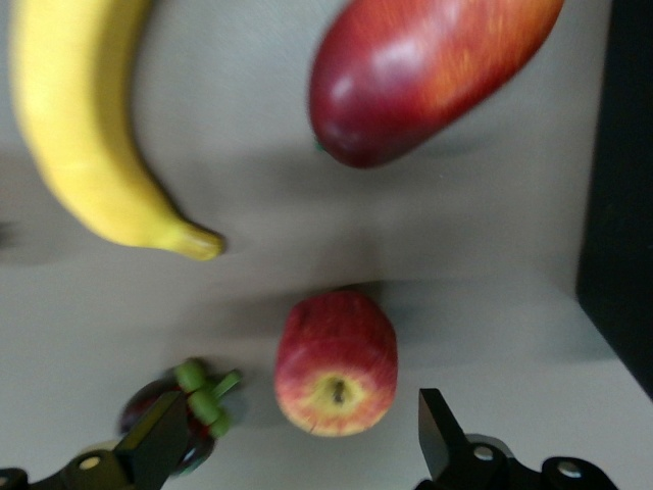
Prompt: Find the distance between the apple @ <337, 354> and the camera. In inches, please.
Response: 7.5 inches.

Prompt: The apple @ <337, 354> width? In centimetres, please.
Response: 6.2 centimetres.

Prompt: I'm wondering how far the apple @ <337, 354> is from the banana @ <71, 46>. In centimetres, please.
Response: 17.6 centimetres.

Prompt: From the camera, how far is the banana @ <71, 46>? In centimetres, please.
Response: 16.2 centimetres.

